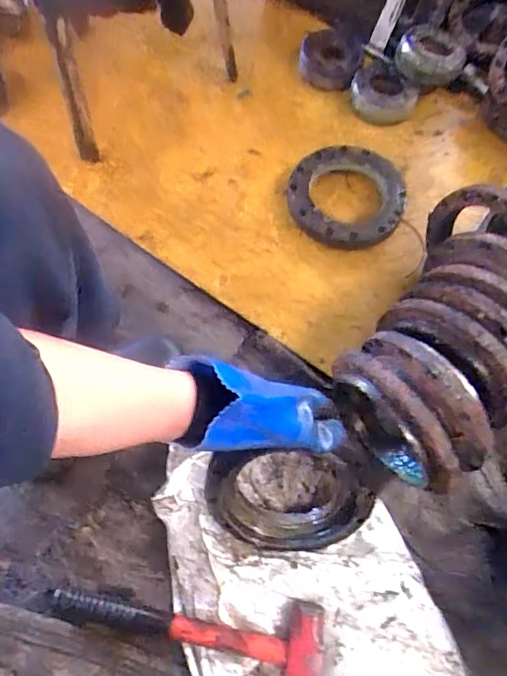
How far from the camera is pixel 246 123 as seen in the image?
896 millimetres

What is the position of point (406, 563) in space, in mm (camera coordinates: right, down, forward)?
(192, 282, 590)

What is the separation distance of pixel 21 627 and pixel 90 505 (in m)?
0.15

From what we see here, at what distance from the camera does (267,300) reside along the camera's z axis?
740mm

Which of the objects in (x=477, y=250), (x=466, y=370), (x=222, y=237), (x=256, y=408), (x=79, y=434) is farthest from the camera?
(x=222, y=237)

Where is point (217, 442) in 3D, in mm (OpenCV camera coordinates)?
(-31, 90, 407)

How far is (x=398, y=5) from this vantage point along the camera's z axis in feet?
3.06

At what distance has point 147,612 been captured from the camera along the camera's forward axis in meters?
0.56

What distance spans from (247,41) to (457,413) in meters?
0.82

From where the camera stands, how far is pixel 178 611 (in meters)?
0.58

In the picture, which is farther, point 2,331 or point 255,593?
point 255,593

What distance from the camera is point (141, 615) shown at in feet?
1.84

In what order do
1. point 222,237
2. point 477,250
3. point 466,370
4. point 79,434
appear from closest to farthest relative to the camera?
point 79,434 < point 466,370 < point 477,250 < point 222,237

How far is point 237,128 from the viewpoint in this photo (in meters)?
0.90

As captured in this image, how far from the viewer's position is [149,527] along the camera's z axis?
622 mm

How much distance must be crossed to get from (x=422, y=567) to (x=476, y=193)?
50.2cm

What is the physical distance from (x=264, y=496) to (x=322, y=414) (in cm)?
17.6

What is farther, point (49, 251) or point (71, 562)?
point (71, 562)

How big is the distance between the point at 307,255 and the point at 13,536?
1.930 feet

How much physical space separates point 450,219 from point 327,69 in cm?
42.6

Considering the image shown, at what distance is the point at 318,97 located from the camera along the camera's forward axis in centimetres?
91.4

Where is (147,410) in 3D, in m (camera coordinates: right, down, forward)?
(-0.082, 0.056, 0.366)

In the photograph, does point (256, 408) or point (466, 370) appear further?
point (466, 370)
